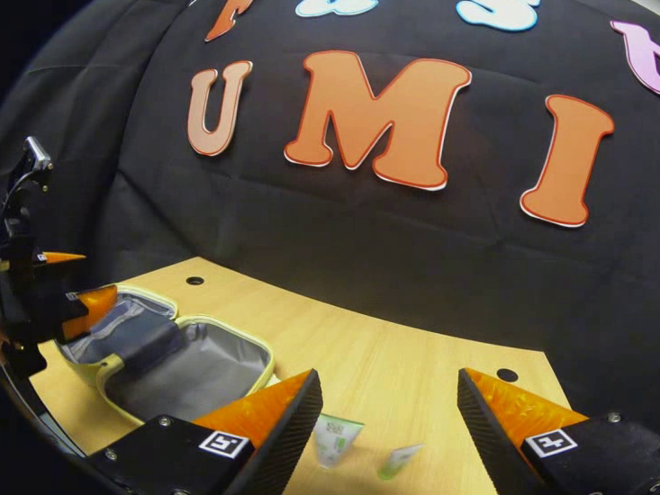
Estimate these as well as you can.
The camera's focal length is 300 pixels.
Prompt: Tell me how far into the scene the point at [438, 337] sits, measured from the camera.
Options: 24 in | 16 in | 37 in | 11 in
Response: 24 in

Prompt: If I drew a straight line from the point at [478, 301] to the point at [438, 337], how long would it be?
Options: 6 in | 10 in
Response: 6 in

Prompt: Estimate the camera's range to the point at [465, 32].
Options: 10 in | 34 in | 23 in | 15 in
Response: 15 in

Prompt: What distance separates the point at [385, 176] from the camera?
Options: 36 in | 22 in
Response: 22 in

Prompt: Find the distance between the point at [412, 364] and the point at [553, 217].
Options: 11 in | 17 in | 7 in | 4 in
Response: 17 in

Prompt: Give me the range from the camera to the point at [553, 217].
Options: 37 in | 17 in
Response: 17 in

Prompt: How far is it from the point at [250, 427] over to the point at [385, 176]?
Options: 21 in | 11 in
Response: 21 in

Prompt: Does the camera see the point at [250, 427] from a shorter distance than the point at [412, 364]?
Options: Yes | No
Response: Yes

